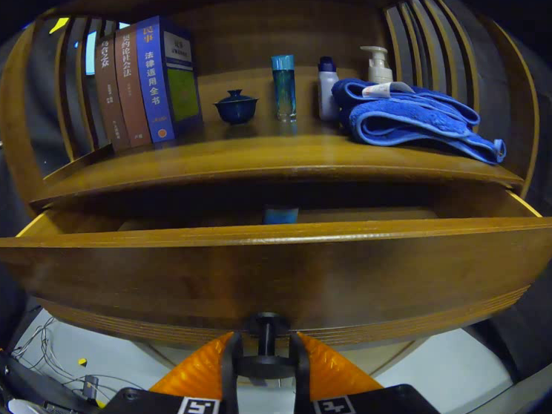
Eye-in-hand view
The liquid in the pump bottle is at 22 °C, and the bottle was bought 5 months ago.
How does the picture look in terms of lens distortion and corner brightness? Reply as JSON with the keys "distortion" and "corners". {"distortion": "strong wide-angle curving", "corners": "dark"}
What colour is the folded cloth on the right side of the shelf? Blue
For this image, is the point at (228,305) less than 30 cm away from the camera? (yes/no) yes
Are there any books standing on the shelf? Yes, on the left
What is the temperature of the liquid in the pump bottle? The liquid in the pump bottle is at 22 °C.
